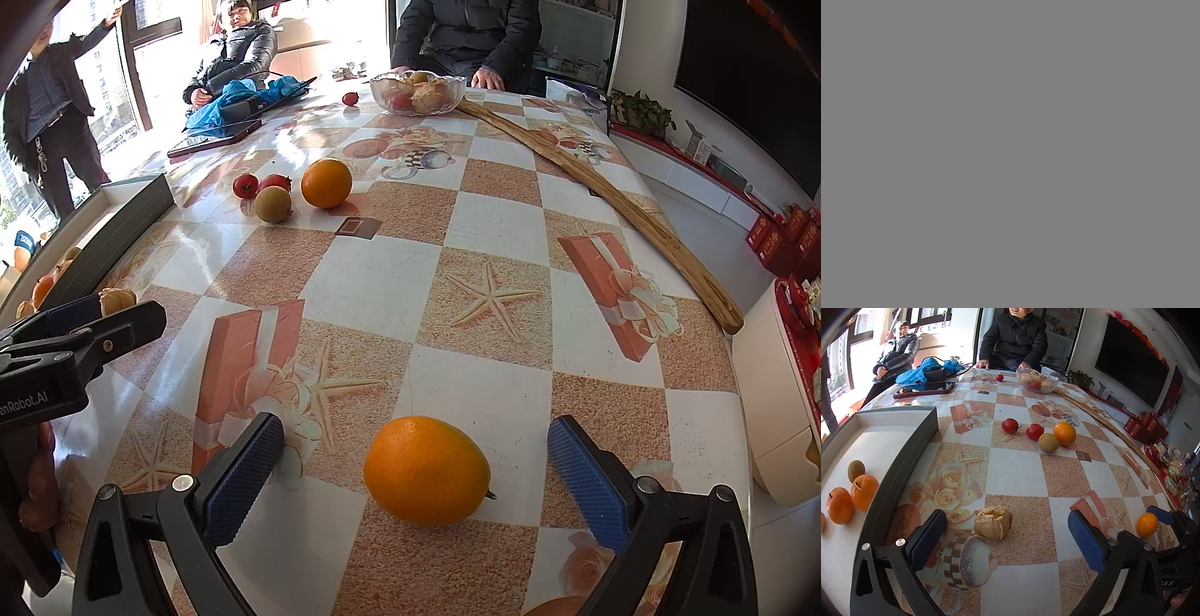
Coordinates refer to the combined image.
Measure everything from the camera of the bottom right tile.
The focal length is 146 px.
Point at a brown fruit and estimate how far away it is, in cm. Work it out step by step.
Location: (1048, 442)
Endpoints: (1041, 435), (1056, 450)
Apparent size = √((1056 − 1041)² + (450 − 435)²) = 21 px
True size ≈ 2.6 cm
Distance = focal length × true size ÷ apparent size = 146 × 2.6 ÷ 21 = 18.1 cm
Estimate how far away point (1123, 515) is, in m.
0.139
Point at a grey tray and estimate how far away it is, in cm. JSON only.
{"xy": [899, 471], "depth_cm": 10.6}
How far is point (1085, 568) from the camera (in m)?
0.097
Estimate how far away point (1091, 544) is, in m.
0.068
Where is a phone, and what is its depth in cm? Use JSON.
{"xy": [924, 389], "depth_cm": 27.1}
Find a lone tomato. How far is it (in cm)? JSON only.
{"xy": [999, 377], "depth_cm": 36.2}
